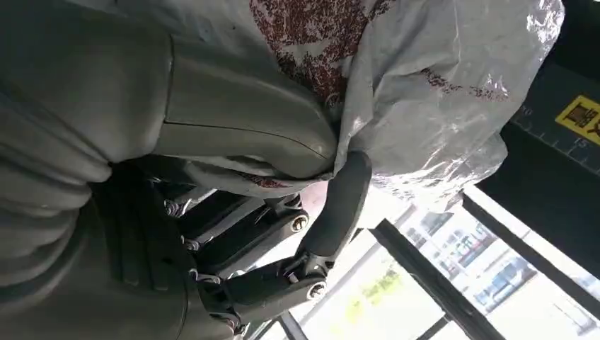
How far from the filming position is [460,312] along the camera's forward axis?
237.2cm

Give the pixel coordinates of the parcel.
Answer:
(424, 91)

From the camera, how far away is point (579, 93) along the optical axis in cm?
21.1

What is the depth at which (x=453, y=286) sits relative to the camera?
2.442m

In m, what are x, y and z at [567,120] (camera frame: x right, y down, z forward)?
(0.187, -0.036, 0.212)

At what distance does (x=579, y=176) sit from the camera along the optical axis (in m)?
0.206

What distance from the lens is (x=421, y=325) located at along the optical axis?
8.448 ft

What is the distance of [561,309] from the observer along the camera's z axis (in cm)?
207.7

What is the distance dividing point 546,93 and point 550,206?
0.082m

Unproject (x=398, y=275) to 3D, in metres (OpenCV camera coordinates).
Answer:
(0.881, 0.931, 2.755)

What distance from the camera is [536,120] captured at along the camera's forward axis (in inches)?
8.77

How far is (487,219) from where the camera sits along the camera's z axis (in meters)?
2.394
